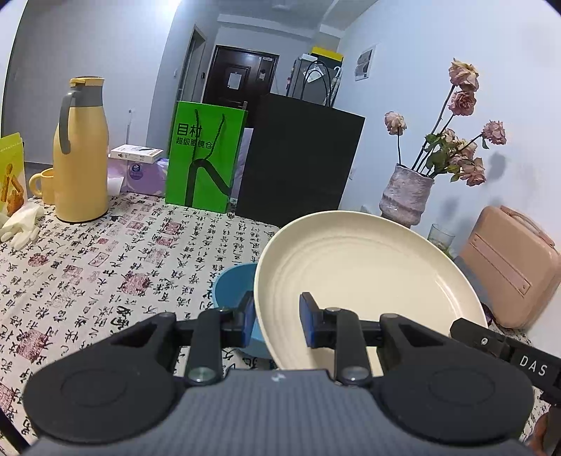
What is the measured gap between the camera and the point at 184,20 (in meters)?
2.273

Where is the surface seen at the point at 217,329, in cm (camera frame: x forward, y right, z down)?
(8.6, -2.2, 3.4)

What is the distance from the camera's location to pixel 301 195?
667mm

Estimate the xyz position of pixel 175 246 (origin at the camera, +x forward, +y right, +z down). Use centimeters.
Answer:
(50.3, -21.0, 2.6)

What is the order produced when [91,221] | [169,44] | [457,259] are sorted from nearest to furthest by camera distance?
1. [91,221]
2. [457,259]
3. [169,44]

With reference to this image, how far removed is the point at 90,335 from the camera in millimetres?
259

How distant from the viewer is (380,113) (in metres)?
1.722

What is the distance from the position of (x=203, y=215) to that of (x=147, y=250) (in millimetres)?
222

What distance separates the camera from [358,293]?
19.1cm

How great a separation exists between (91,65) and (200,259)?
3.295 meters

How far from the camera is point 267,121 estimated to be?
607 mm

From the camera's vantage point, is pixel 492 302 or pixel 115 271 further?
pixel 492 302

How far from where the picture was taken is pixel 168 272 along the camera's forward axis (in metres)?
0.426

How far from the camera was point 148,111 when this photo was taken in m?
2.423

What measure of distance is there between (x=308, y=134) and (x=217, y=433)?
25.19 inches

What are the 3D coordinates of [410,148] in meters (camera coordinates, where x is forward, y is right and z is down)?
(1.320, 0.755, -0.491)

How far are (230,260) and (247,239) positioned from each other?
0.338 feet

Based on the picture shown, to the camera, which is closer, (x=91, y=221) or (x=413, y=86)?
(x=91, y=221)

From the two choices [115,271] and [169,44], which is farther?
[169,44]

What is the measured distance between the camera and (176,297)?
1.245ft

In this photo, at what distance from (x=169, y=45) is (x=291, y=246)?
321.9cm

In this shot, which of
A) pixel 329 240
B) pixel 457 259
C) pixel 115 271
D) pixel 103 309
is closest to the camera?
pixel 329 240

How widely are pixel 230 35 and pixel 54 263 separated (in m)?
5.224
